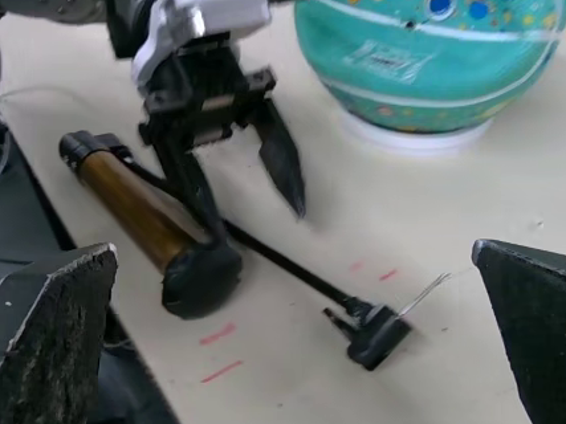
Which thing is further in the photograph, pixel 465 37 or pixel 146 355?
pixel 465 37

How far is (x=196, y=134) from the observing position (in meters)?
0.290

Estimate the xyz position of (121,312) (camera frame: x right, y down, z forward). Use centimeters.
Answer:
(-8.8, 5.5, 27.6)

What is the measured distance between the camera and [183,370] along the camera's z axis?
248 millimetres

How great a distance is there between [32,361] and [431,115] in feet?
1.012

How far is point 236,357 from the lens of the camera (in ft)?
0.831

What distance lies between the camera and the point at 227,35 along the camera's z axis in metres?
0.253

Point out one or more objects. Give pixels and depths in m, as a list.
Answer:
- ball (432, 3): 0.341 m
- fitting (374, 337): 0.238 m

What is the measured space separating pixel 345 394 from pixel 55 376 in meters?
0.186

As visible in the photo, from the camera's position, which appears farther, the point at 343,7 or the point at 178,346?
the point at 343,7

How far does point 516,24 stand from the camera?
299mm

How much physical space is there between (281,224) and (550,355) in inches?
9.60

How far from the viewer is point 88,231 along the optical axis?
323mm

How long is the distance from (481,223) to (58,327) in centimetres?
28.5

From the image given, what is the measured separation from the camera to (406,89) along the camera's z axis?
0.323m

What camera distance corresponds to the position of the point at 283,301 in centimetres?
27.7

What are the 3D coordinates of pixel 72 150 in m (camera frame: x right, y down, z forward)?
(-0.145, -0.042, 0.346)
